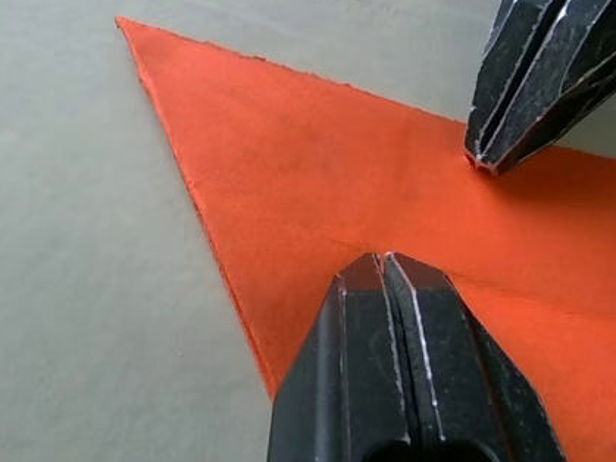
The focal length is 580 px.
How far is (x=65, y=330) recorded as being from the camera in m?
0.10

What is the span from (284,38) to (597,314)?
0.09m

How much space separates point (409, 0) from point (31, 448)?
0.12m

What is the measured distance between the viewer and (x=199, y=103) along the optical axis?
12.1 centimetres

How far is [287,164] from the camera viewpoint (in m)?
0.11

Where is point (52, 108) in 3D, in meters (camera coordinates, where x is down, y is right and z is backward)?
(-0.026, -0.053, -0.123)

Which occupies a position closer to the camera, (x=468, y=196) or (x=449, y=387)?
(x=449, y=387)

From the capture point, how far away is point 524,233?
0.11m

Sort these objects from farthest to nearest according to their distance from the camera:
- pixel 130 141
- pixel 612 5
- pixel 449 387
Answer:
pixel 130 141 > pixel 612 5 > pixel 449 387

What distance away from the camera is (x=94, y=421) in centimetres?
8.9

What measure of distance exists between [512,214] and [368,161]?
0.03 meters

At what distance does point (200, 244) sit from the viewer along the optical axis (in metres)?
0.10

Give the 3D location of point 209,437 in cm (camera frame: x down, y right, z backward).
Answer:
(3.1, -1.5, -8.8)

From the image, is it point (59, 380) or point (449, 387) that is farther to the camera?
point (59, 380)

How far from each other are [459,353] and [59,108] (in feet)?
0.32

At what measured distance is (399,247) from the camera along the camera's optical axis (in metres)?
0.10

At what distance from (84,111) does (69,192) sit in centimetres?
2.1

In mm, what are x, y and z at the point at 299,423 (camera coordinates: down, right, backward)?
(21, -1, -63)

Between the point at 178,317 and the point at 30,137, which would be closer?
the point at 178,317

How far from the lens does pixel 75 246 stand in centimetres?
10.5

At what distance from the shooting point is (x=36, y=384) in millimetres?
92

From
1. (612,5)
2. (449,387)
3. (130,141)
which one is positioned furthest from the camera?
(130,141)
